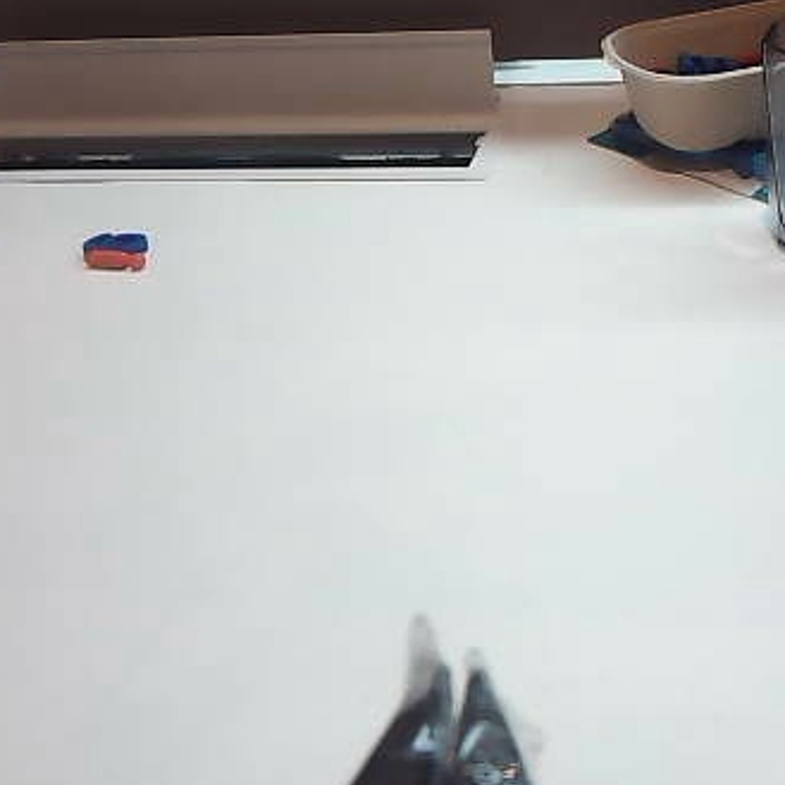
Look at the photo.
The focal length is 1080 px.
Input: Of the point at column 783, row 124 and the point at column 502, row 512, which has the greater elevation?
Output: The one that's higher is the point at column 783, row 124.
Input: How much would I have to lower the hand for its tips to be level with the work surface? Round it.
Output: The tool tip's height over the work surface is 0.18 m.
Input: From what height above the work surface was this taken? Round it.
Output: The camera is 0.26 m above the work surface.
